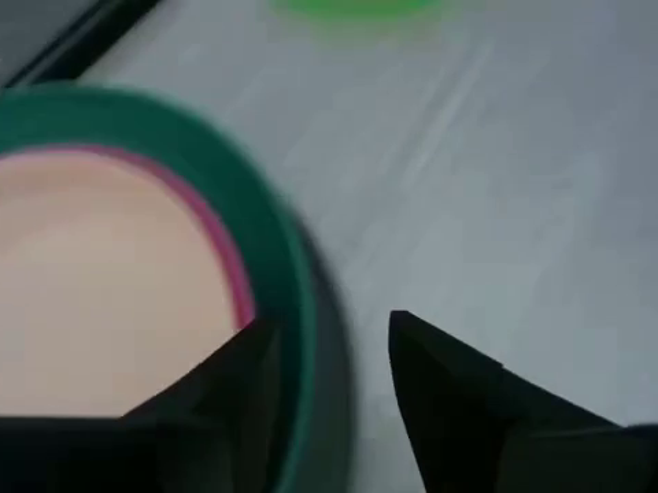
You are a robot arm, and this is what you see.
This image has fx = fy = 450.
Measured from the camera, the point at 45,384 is 17.3 centimetres away.
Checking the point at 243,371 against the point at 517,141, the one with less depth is the point at 243,371.
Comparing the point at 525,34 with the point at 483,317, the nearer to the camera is the point at 483,317.
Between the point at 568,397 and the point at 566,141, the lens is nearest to the point at 568,397.
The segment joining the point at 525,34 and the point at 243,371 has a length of 27.0 centimetres.
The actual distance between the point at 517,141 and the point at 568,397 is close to 12.3 centimetres.
